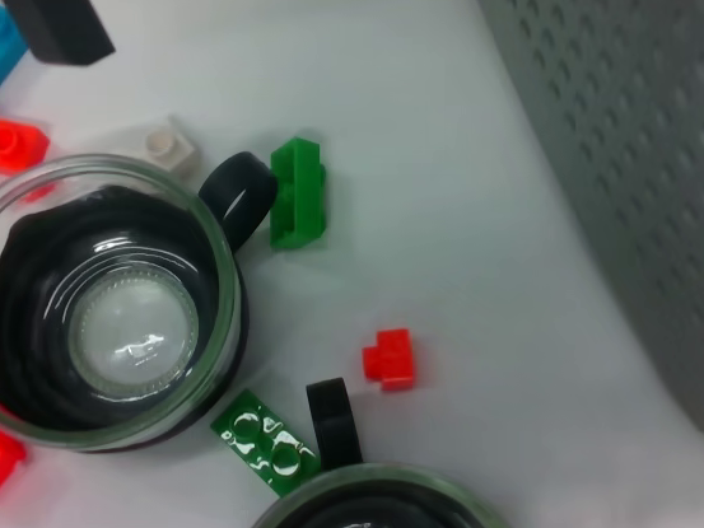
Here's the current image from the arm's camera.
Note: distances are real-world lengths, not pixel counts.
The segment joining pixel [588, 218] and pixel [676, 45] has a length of 8.1 cm.
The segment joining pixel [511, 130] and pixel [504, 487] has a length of 11.4 cm.
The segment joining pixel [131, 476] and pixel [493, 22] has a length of 17.9 cm.
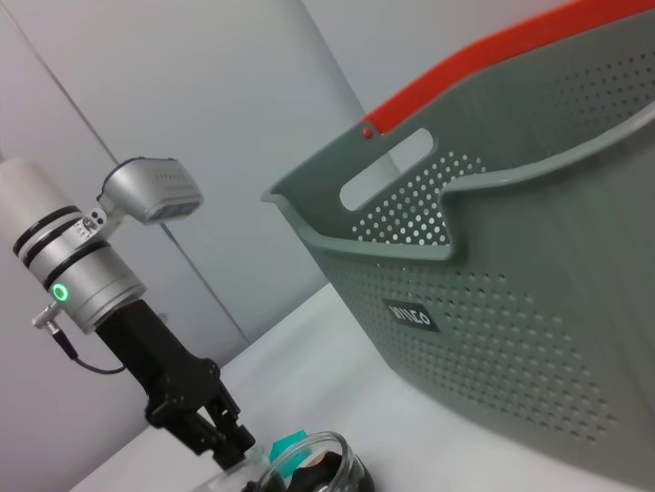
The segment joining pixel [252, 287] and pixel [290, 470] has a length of 37.4 cm.
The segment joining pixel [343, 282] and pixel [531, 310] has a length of 20.3 cm.
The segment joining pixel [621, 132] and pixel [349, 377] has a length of 42.2 cm.
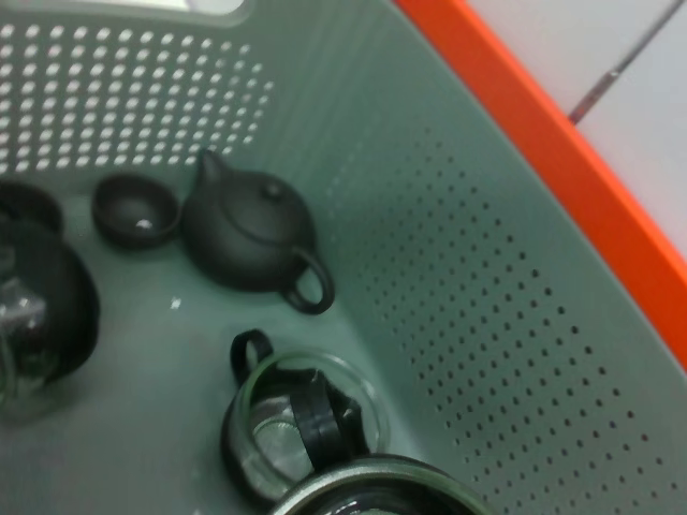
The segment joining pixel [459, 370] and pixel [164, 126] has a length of 20.4 cm.
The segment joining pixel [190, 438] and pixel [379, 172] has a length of 16.9 cm.
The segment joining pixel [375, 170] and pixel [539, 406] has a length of 14.9 cm.
